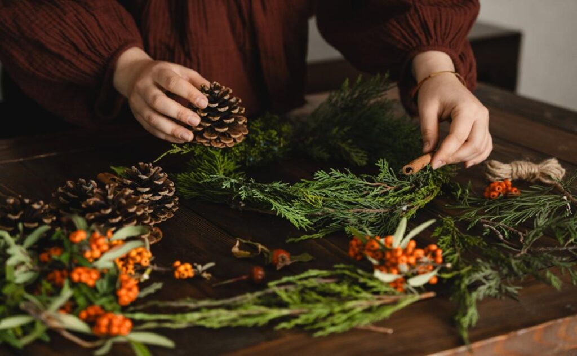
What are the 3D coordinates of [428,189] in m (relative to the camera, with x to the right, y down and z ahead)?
(0.21, 0.02, 0.94)

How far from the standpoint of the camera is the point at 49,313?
0.62 metres

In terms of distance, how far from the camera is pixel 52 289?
2.22 ft

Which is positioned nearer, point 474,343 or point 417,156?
point 474,343

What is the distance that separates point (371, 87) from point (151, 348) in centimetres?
73

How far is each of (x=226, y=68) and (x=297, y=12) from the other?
21cm

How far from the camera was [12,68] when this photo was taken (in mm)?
1240

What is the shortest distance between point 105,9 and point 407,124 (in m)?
0.59

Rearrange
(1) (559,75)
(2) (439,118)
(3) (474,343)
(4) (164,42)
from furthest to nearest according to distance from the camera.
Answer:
(1) (559,75) > (4) (164,42) > (2) (439,118) > (3) (474,343)

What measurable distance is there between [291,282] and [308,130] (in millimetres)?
519

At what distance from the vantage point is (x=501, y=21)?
3105 mm

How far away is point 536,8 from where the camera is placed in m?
3.17

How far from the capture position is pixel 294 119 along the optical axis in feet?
4.34

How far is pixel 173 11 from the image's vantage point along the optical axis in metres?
1.25

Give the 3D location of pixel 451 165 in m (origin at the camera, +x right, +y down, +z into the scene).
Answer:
(0.27, -0.02, 1.06)

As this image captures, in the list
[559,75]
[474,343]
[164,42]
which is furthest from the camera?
[559,75]

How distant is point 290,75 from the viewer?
1.38m

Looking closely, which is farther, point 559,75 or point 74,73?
point 559,75

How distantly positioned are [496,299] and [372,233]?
198mm

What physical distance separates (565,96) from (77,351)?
3260 millimetres

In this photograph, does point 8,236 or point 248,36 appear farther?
point 248,36

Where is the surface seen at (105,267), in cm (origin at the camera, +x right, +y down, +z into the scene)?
(-20, 10, 69)

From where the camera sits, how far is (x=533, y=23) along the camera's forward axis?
3193mm
